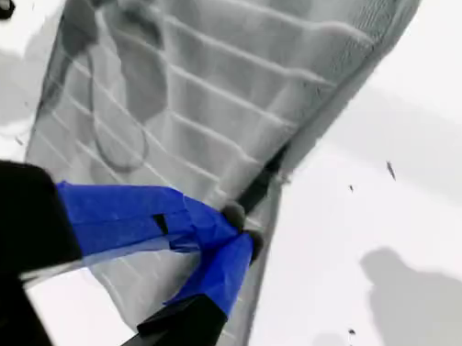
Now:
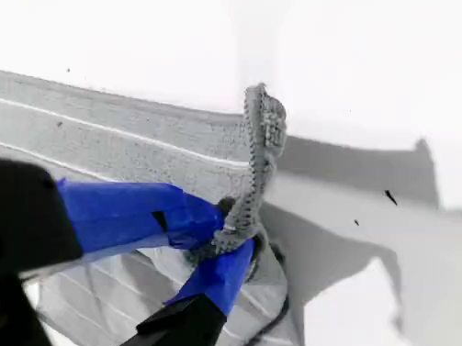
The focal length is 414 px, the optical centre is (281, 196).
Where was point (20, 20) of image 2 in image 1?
out of view
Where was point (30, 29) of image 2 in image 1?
out of view
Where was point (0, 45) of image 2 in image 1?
out of view
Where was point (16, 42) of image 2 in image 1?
out of view
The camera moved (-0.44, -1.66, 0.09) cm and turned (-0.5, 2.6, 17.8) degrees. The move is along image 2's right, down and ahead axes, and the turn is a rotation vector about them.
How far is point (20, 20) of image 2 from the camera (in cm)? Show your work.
Match in image 1: out of view, so can't triangulate
Depth ≈ 28.6 cm
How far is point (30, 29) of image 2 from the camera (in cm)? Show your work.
Match in image 1: out of view, so can't triangulate
Depth ≈ 28.1 cm
